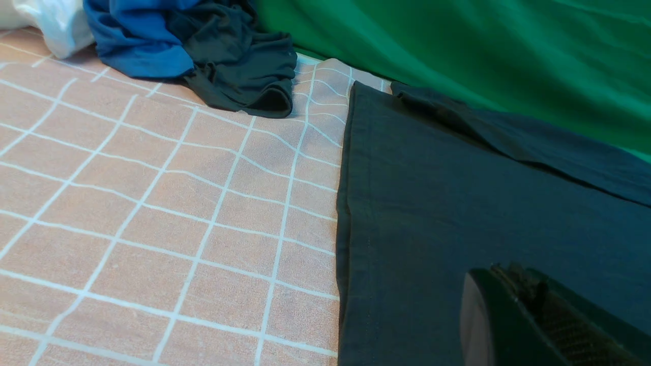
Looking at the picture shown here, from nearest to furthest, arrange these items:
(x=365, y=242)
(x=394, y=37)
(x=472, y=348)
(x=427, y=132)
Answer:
(x=472, y=348) < (x=365, y=242) < (x=427, y=132) < (x=394, y=37)

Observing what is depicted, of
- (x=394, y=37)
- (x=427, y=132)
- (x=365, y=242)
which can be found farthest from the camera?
(x=394, y=37)

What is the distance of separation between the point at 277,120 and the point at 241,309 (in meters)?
0.24

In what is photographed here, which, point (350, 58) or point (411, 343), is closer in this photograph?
point (411, 343)

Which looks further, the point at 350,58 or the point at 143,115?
the point at 350,58

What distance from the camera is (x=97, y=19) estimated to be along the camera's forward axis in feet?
1.49

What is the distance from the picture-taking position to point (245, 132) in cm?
43.5

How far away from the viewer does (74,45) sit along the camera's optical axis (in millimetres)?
466

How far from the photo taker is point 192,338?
9.89 inches

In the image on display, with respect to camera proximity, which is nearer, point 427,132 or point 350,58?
point 427,132

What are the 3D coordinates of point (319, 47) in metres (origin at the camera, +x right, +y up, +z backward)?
(-0.010, 0.206, -0.667)

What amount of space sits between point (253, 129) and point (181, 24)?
18.5 cm

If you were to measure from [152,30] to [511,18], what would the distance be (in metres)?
0.45

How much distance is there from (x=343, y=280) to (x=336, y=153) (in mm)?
168

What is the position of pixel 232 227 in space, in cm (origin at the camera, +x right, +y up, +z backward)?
(-6.7, -2.8, -32.8)

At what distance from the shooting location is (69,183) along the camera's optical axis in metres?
0.32

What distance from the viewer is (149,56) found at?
474 mm

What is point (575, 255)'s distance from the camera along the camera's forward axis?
1.366ft

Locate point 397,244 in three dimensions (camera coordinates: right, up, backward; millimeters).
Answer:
(56, -44, -361)

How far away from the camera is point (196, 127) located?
1.381 feet

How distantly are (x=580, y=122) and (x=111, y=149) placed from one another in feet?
2.07

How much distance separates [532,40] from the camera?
2.052ft

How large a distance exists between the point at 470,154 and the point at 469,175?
0.167 feet
